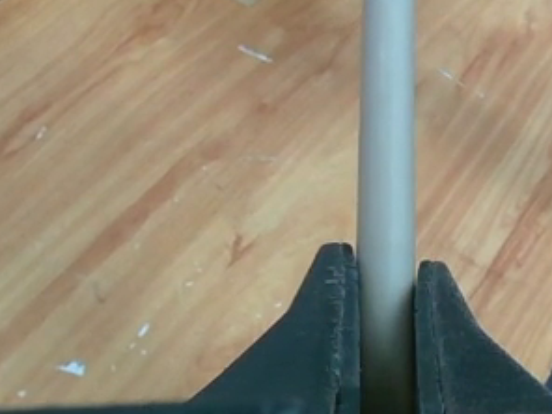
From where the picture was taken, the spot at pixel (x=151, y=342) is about 48.0 cm away.
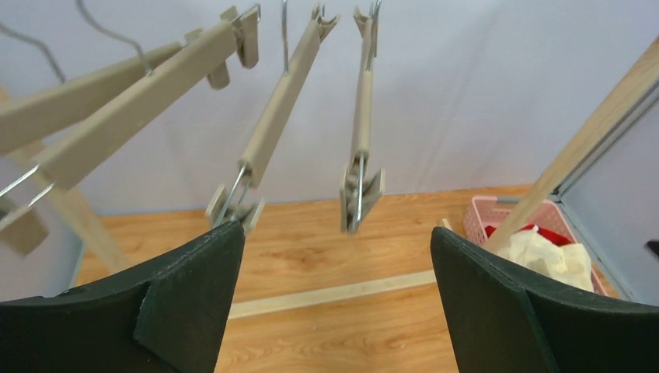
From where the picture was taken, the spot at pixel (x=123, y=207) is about 70.1 cm away.
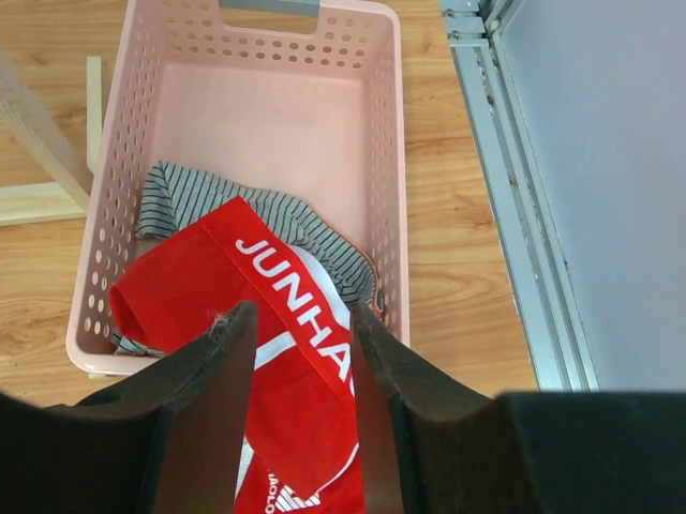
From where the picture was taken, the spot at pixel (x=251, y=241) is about 28.7 cm away.
